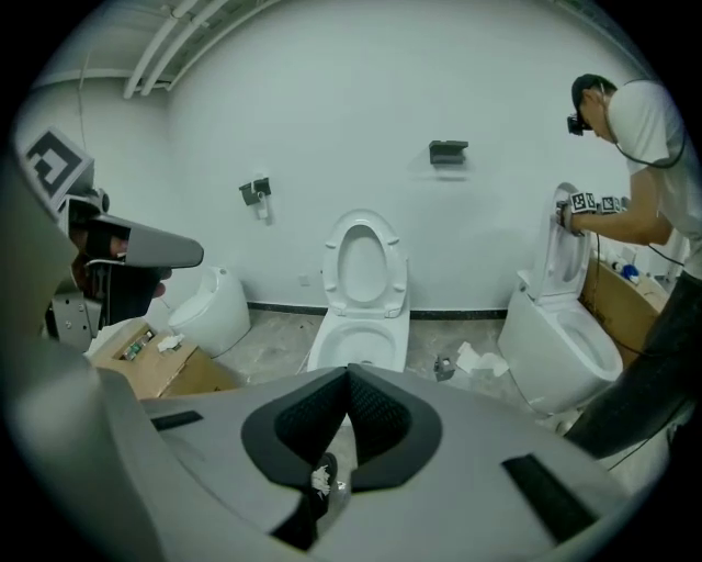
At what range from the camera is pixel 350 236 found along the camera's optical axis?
0.660 meters

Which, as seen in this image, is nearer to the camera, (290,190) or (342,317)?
(342,317)

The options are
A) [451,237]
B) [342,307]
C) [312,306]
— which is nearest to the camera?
[342,307]

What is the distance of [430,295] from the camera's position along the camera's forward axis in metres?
1.037

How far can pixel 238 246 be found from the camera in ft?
3.976

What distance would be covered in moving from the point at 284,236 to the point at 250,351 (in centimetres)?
89.3

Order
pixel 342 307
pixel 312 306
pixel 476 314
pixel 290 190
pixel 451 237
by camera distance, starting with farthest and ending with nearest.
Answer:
pixel 312 306 → pixel 476 314 → pixel 290 190 → pixel 451 237 → pixel 342 307

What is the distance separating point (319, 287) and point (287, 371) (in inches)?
24.44

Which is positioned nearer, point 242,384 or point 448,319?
point 242,384

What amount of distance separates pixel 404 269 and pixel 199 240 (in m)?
1.885

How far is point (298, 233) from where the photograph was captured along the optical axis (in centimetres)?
103.6

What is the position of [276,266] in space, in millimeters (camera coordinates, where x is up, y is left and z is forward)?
(113, 563, 1220)

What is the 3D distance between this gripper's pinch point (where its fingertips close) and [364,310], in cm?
60.7

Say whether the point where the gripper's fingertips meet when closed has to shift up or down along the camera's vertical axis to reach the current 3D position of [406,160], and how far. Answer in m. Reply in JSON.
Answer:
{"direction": "up", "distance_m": 0.647}

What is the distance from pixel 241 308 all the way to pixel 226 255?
537 millimetres

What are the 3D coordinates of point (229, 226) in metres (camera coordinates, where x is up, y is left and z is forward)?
(0.436, 0.965, 1.130)

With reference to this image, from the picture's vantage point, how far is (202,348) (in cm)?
94.1

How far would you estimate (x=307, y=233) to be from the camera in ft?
3.348

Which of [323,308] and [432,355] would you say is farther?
[323,308]

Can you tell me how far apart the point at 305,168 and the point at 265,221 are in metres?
0.455

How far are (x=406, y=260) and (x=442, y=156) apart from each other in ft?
1.716

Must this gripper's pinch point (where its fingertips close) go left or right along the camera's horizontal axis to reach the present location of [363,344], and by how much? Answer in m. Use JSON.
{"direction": "right", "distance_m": 0.074}

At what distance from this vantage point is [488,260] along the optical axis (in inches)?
32.33

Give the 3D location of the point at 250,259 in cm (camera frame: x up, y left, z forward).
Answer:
(17.6, 82.4, 125.5)

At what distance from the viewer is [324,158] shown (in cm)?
77.0

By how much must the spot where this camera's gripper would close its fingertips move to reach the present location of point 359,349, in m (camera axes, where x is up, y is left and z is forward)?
(-0.281, -0.053, 0.660)

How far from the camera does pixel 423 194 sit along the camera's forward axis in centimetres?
75.6
